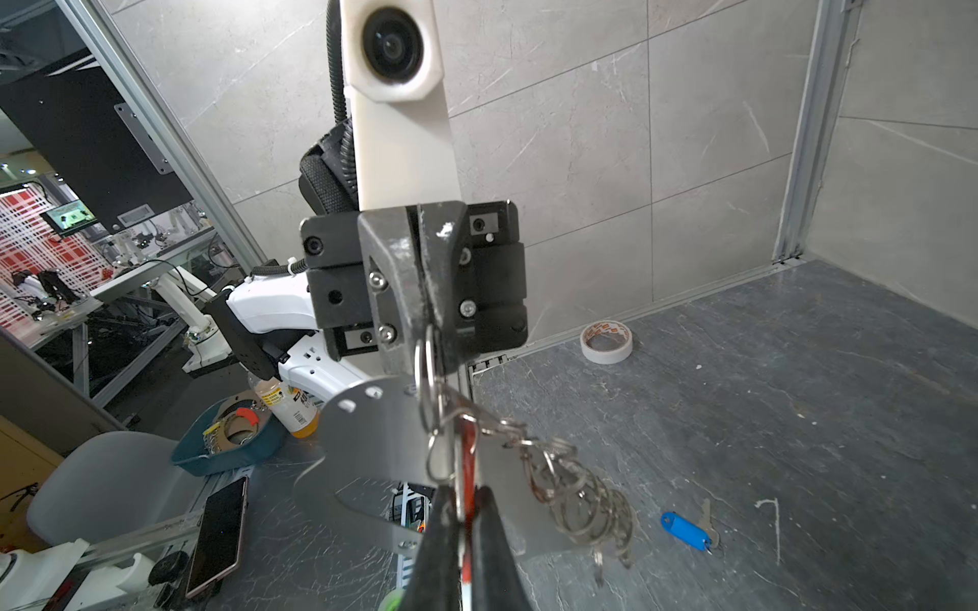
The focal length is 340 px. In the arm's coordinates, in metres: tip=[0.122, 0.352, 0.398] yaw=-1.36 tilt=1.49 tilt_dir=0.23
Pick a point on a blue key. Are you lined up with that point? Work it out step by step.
Blue key: pixel (684, 531)
Going straight down, the gripper lands: below the picture
Gap right in the picture ~ 0.158 m
Gap up in the picture ~ 0.150 m
Picture right, in the arm's axes = (cos(yaw), sin(yaw)) = (cos(-1.36), sin(-1.36)) = (0.209, -0.978)
Picture up, in the arm's axes = (-sin(yaw), cos(yaw)) = (0.978, 0.209)
Move = gap right * picture right + gap up * picture up = 0.158 * (0.209, -0.978) + 0.150 * (0.978, 0.209) = (0.180, -0.123) m
New position = tip + move = (0.122, 0.352) + (0.180, -0.123) = (0.302, 0.229) m
Length of the move = sqrt(0.180**2 + (-0.123)**2) = 0.218 m
Lined up (within 0.02 m)? 0.218 >= 0.02, so no
